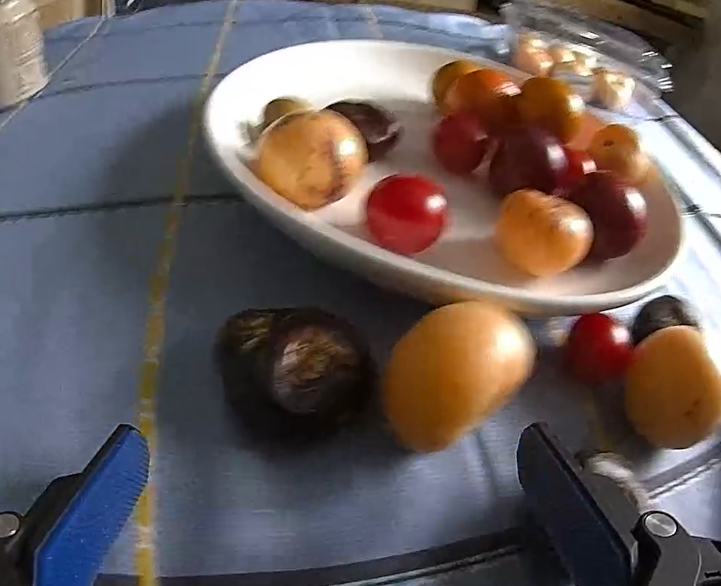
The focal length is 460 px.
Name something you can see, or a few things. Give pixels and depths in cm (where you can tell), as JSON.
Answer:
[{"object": "white dish", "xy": [257, 177]}, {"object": "dark fruit", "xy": [295, 373], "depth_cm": 12.7}]

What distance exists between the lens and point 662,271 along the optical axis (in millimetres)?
160

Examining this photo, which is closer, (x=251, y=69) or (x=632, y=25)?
(x=251, y=69)

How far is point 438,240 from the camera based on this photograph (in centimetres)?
19.5

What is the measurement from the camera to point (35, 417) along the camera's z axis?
4.82 inches

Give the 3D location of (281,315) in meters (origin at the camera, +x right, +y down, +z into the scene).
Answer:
(-0.024, 0.007, 0.138)

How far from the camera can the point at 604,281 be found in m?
0.18

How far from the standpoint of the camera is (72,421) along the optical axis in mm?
125

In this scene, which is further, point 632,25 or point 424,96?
point 632,25

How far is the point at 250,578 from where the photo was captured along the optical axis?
0.344 feet

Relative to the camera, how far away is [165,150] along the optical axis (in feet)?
0.76

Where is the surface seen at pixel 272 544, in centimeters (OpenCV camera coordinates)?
(-2.4, 6.9, 11.2)

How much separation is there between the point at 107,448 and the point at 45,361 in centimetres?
7.3

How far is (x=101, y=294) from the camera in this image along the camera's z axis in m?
0.16

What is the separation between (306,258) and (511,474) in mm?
115

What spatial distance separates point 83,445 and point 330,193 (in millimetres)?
132

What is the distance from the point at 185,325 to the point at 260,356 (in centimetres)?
4.5

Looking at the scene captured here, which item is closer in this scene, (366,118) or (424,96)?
(366,118)
